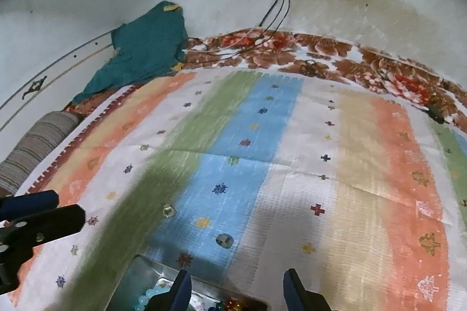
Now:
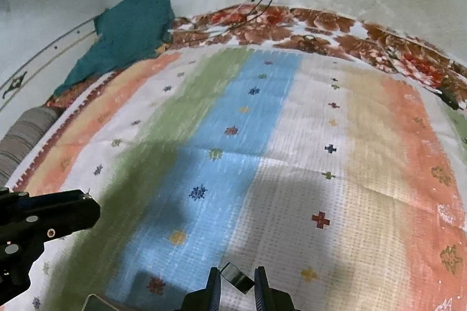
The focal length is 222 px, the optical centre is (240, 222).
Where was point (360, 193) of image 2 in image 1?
[348, 190]
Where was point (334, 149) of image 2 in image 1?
[328, 158]
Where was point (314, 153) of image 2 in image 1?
[312, 161]
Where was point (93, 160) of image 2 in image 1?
[123, 161]
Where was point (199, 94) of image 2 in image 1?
[216, 112]
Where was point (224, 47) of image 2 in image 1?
[235, 70]
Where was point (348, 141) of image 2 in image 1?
[340, 152]
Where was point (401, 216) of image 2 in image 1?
[383, 208]
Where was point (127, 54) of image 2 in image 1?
[146, 70]
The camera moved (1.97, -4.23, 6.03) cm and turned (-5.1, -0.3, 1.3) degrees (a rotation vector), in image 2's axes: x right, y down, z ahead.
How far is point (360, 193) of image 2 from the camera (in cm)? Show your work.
In image 1: (348, 190)
Lens distortion: too large to triangulate
Depth ≈ 22.9 cm
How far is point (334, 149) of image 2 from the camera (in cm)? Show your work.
In image 1: (328, 158)
Lens distortion: too large to triangulate
Depth ≈ 26.5 cm
